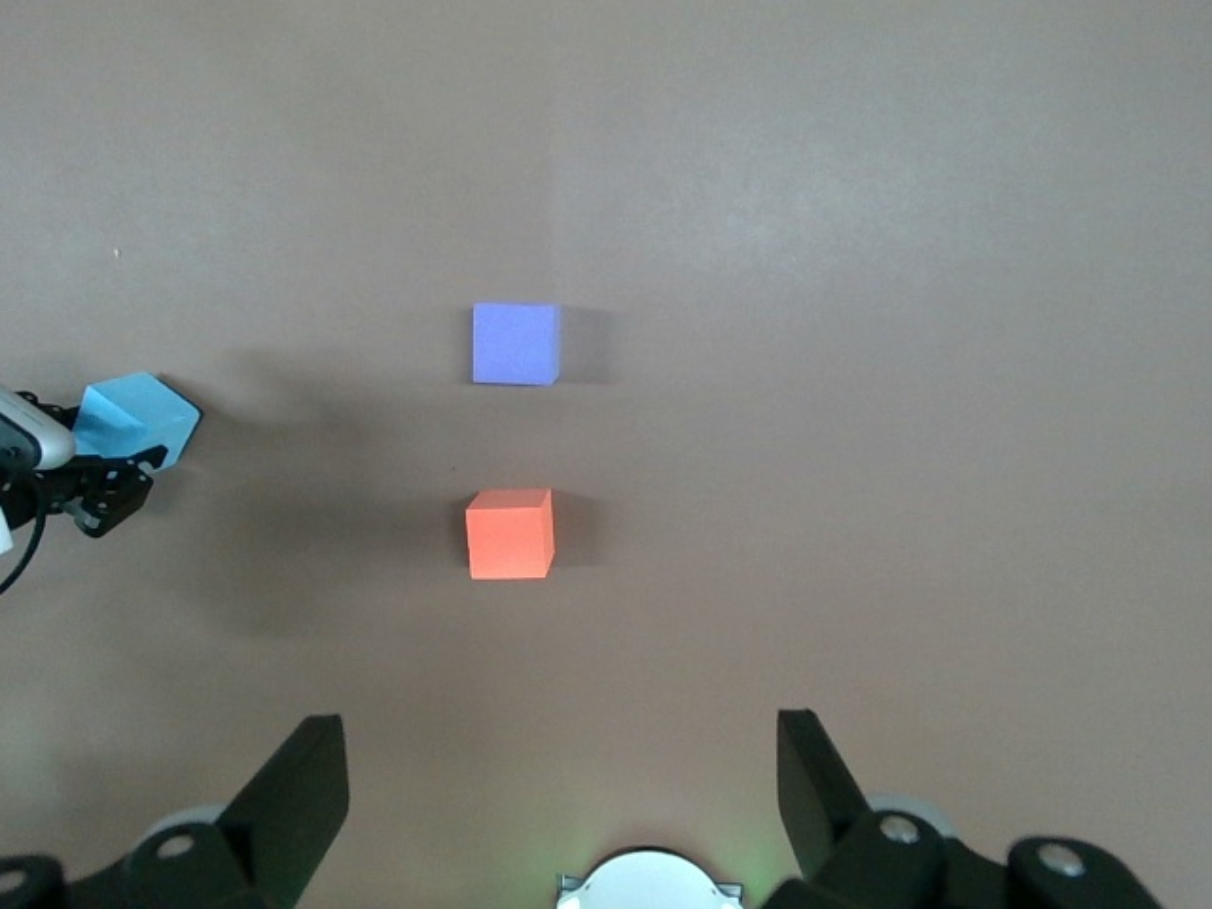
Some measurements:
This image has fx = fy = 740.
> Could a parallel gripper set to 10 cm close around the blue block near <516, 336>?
Yes
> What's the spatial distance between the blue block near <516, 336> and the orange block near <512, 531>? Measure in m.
It comes to 0.156 m.
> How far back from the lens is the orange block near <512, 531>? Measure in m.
0.593 m, roughly.
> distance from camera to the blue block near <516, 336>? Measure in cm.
Depth: 55.4 cm.
